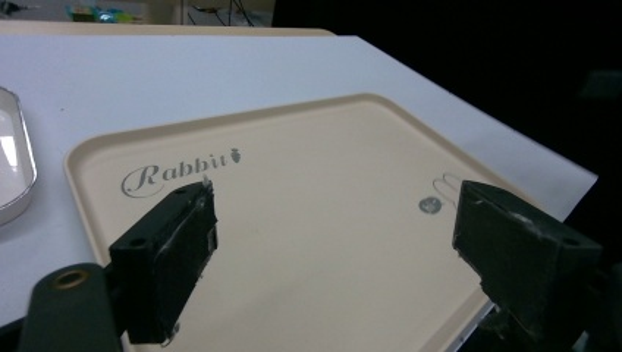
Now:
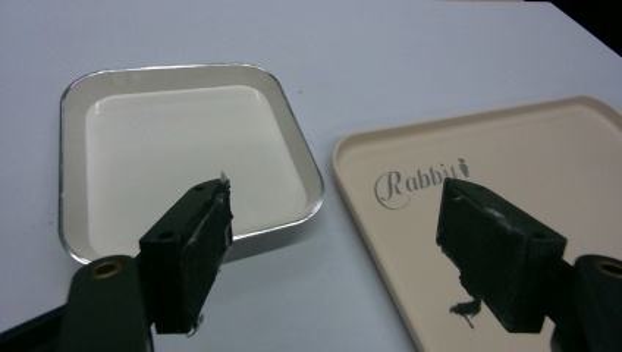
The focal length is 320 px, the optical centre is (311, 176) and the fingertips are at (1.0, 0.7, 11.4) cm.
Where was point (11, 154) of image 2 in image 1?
out of view
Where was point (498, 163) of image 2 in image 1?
[275, 149]
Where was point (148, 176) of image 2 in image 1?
out of view
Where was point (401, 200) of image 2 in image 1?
[152, 188]
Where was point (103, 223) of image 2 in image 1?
out of view
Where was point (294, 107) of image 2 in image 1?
[43, 122]
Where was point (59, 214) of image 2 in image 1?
out of view
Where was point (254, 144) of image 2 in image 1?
out of view
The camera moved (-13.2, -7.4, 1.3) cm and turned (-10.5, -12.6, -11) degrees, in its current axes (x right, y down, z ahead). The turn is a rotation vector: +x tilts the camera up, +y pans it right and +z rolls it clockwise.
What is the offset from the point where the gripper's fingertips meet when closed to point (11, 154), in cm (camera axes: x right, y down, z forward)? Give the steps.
Match in image 1: out of view, so can't triangulate
Depth ≈ 19.7 cm
Right of the camera ≈ -18.7 cm
Down from the camera ≈ -1.3 cm
From the fingertips = (right, down, depth) - fingertips = (-18.7, -1.3, 19.7) - (1.0, 0.7, 11.4) = (-19.7, -2.0, 8.3) cm
Between the fingers? no
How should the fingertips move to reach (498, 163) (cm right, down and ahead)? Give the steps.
Match in image 1: (275, 149)
Lens distortion: small
With the camera's turn undone = (275, 149) rotated by (10.5, 12.6, 11) degrees = (357, 89)
Shift in x = 357 - 498 = -141 px
Pixels from centre = 357 - 311 = 46 px
Depth = (focal length × move right - pixels from centre × move ahead) / shift = (320 × (-13.2) - 46 × 1.3) / (-141) = (-4224 - 59.8) / (-141) = -4283.8 / (-141) = 30.4 cm
Right of the camera = (x - centre x) × depth / focal length = (498 - 311) × 30.4 / 320 = 17.8 cm
Down from the camera = (y - centre y) × depth / focal length = (163 - 176) × 30.4 / 320 = -1.2 cm
From the fingertips = (right, down, depth) - fingertips = (17.8, -1.2, 30.4) - (1.0, 0.7, 11.4) = (16.8, -1.9, 19.0) cm
Between the fingers? no
